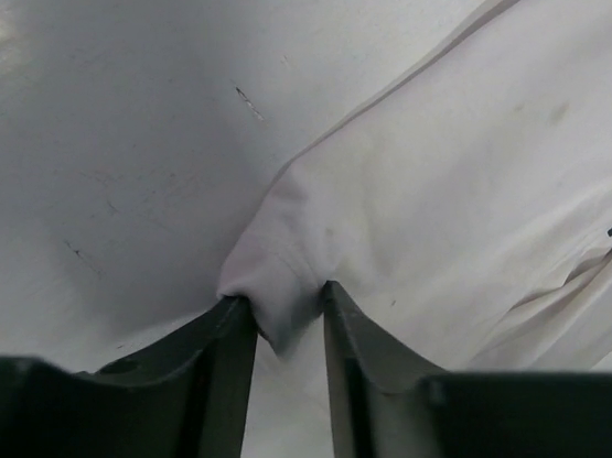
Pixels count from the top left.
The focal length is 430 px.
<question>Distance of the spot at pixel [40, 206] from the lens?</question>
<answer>about 11.0cm</answer>
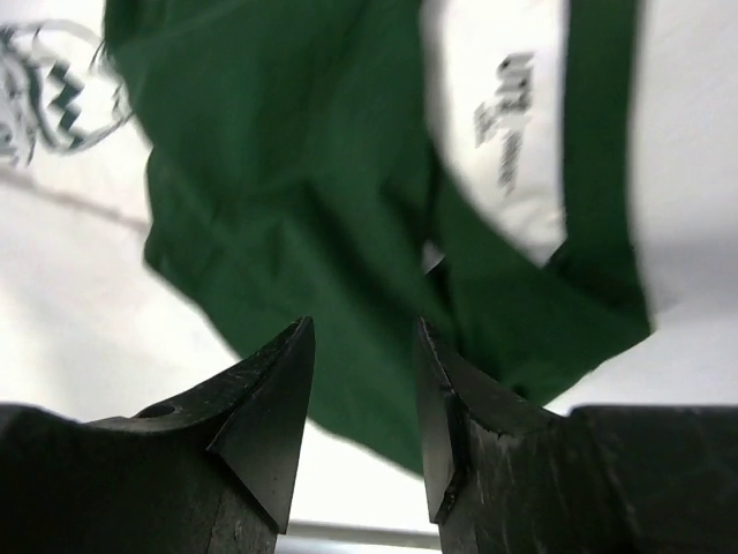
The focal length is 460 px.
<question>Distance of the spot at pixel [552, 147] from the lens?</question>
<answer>about 16.9cm</answer>
